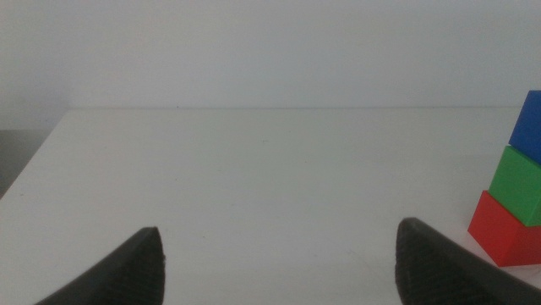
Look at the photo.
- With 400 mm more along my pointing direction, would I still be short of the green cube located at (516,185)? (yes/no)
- no
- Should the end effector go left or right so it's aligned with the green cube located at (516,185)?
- right
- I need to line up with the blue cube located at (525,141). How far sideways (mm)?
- 196 mm to the right
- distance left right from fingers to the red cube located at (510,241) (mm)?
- 190 mm to the right
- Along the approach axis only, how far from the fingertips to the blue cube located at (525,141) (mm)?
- 181 mm
